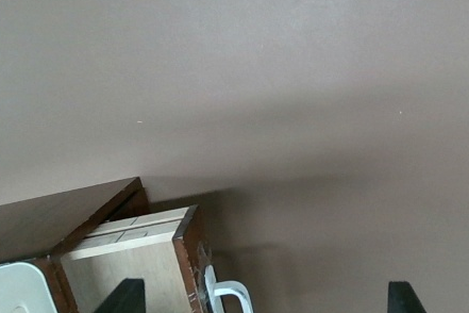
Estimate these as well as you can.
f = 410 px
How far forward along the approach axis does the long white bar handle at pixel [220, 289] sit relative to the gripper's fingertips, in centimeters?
22.3 cm.
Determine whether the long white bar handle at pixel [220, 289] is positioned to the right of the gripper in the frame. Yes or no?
No.
